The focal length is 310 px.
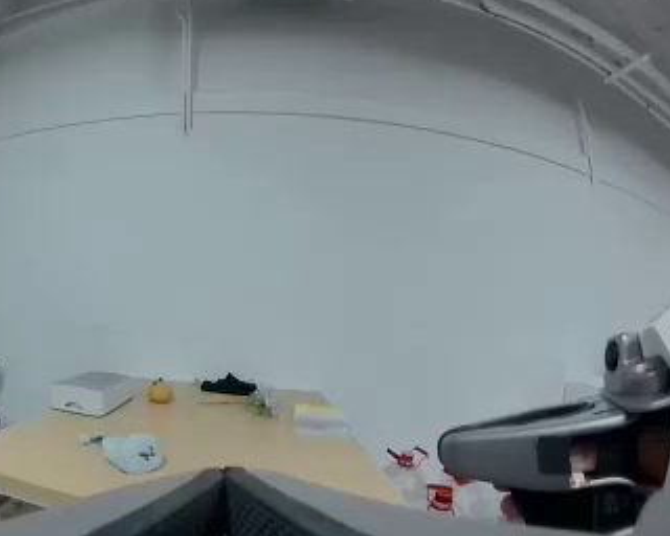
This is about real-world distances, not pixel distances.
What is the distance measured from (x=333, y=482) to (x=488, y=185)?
175.1cm

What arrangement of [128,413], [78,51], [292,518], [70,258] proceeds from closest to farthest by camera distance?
[292,518] < [128,413] < [70,258] < [78,51]

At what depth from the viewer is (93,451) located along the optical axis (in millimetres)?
498

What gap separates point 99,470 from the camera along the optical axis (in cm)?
43.6

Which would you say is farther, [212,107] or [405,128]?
[405,128]

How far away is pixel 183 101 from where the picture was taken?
1439 millimetres

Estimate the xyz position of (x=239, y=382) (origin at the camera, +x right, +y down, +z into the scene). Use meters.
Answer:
(-0.401, 0.507, 1.298)

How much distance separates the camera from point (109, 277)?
4.061 ft

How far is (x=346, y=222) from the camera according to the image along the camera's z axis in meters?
1.58

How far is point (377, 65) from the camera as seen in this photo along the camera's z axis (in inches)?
70.02

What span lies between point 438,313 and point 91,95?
2184 mm

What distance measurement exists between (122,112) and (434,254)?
1769 millimetres

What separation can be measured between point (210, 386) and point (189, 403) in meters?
0.22

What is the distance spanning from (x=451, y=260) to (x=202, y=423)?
4.642 ft

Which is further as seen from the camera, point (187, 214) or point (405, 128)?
point (405, 128)

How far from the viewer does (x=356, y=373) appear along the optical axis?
1.50m

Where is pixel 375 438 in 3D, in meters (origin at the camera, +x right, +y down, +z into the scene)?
(0.244, 0.829, 1.495)

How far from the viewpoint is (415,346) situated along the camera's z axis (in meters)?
1.60

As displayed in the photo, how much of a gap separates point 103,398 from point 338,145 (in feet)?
5.02

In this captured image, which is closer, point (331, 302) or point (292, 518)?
point (292, 518)

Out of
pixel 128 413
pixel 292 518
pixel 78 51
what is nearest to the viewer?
pixel 292 518

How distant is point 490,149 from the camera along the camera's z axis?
6.185 ft

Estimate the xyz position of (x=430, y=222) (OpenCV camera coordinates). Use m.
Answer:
(0.484, -0.229, 1.700)
